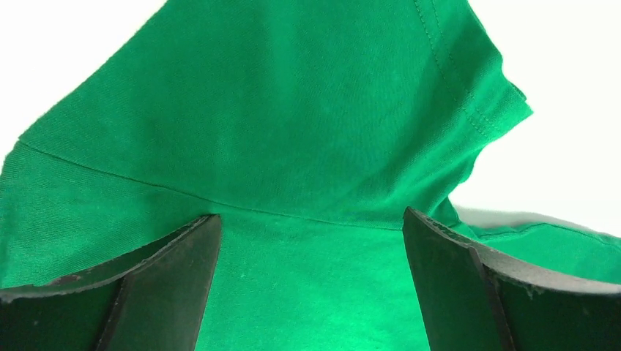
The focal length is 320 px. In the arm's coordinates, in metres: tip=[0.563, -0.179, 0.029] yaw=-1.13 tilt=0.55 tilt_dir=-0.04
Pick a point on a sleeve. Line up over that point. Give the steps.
Sleeve: at (476, 96)
Where the gripper would land: (306, 207)
Error right in the image: about 0.081 m
Error up in the image: about 0.052 m
Image right, in the arm's axes = (cos(yaw), sin(yaw)) = (cos(-1.13), sin(-1.13)) = (0.427, -0.904)
Image up, in the arm's axes = (-sin(yaw), cos(yaw)) = (0.904, 0.427)
Move = error right * image right + error up * image up = 0.081 * (0.427, -0.904) + 0.052 * (0.904, 0.427) = (0.082, -0.051) m
New position = tip + move = (0.563, -0.179) + (0.082, -0.051) = (0.645, -0.230) m
Distance to move = sqrt(0.082^2 + (-0.051)^2) = 0.097 m
Lined up to begin with (within 0.02 m)? 0.097 >= 0.02, so no
